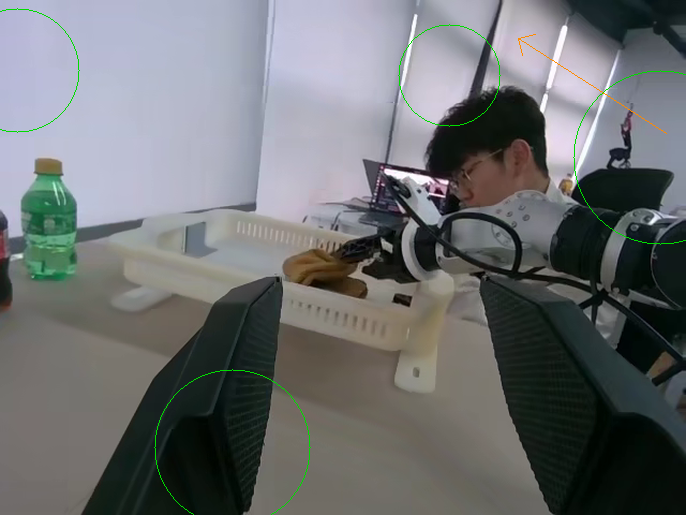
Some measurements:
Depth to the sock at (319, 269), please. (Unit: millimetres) 468 millimetres
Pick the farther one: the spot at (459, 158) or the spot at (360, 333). The spot at (459, 158)
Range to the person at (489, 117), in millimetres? 850 millimetres
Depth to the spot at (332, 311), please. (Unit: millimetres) 388 millimetres
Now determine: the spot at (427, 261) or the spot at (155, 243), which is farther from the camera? The spot at (155, 243)
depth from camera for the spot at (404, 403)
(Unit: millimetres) 409 millimetres
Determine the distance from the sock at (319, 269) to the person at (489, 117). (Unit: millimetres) 581 millimetres
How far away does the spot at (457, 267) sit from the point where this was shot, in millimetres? 420 millimetres
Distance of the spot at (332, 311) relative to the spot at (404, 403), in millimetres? 116 millimetres
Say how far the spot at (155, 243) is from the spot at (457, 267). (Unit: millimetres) 342 millimetres
